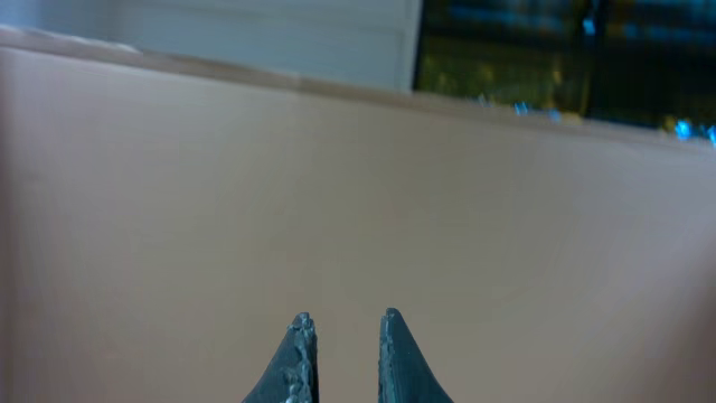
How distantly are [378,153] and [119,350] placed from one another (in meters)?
0.616

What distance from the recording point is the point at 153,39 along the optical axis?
92.18 inches

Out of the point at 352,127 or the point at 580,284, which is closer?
the point at 352,127

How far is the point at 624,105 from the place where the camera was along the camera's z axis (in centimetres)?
241.5

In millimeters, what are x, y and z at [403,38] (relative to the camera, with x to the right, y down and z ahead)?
(287, -1065, 2356)

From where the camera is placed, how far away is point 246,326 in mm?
697

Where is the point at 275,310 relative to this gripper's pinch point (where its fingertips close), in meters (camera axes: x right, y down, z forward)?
(-0.160, 0.175, 0.603)

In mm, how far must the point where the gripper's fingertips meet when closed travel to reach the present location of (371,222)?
602

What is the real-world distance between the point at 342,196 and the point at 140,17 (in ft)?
8.021

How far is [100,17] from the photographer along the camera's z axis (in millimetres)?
2289

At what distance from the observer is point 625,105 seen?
7.922 feet

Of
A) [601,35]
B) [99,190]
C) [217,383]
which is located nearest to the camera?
[99,190]

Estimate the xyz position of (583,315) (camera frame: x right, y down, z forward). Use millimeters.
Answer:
(469, 236, 752)

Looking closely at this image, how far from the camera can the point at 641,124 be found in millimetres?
2435

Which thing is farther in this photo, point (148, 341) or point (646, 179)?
point (646, 179)

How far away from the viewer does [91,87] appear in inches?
24.85

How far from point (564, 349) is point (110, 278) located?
2.991 ft

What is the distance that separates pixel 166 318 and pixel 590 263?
84.9cm

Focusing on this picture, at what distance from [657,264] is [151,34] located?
9.219 ft

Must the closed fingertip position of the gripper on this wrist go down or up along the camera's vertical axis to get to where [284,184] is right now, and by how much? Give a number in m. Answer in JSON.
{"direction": "up", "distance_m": 0.067}

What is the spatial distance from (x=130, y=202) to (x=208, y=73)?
273 mm

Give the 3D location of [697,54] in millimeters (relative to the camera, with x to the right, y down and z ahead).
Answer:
(2226, -973, 2368)

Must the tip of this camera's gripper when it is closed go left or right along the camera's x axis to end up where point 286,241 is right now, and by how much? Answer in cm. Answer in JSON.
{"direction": "left", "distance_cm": 13.6}

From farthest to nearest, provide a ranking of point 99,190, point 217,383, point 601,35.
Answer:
point 601,35 > point 217,383 > point 99,190

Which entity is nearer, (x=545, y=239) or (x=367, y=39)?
(x=545, y=239)

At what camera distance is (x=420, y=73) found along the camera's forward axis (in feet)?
7.916

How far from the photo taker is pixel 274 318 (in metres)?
0.699
